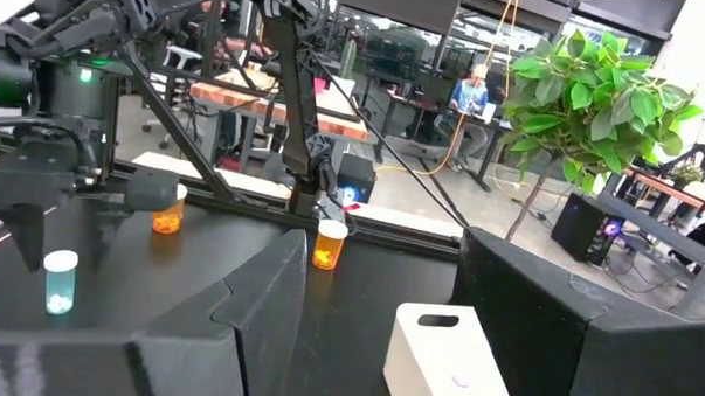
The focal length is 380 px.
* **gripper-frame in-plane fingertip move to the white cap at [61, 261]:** Left: 31.1 cm; down: 15.2 cm
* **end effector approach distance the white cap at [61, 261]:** 23.1 cm
